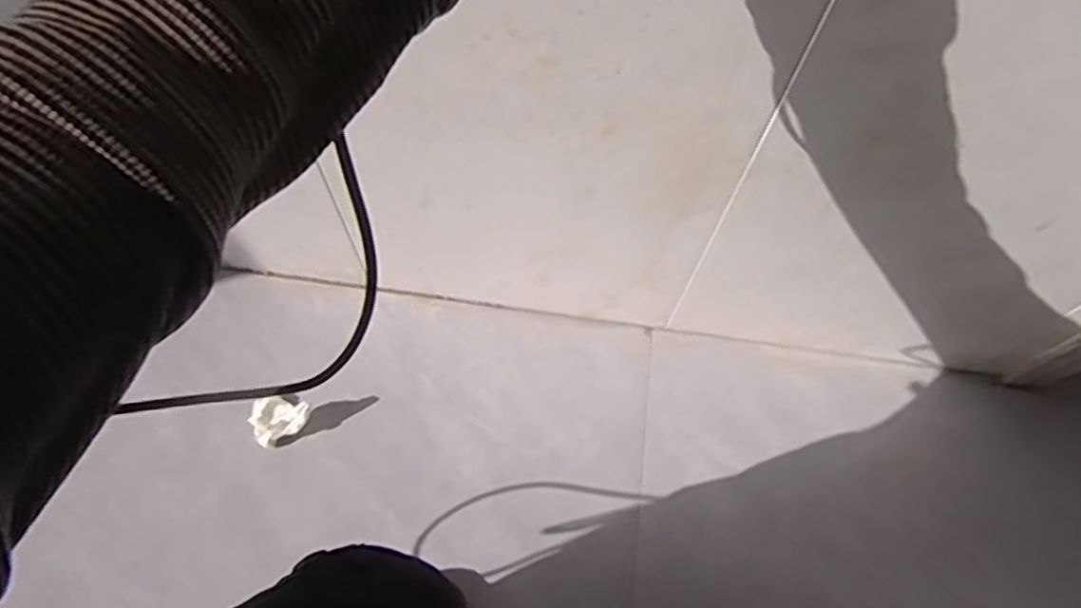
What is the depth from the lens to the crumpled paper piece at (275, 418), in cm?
84.6
